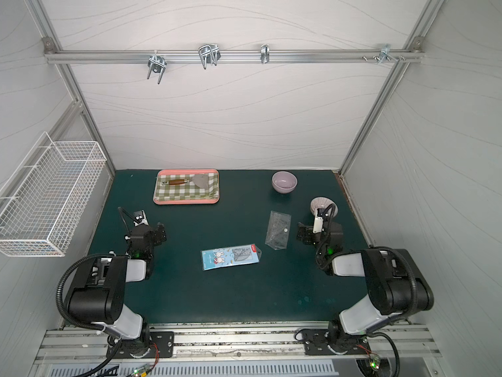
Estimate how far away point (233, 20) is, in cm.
76.3
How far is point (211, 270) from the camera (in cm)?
90.5
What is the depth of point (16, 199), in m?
0.627
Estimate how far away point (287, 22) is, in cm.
76.6
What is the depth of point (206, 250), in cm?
95.5
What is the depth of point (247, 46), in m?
0.825
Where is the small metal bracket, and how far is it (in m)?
(265, 56), 0.794 m
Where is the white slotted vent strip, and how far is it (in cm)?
(154, 369), 71.3 cm
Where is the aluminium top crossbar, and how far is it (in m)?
(50, 56), 0.781 m
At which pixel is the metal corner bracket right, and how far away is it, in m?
(385, 50), 0.778 m
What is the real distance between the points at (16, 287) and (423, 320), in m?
1.246
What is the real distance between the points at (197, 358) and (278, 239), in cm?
51.2
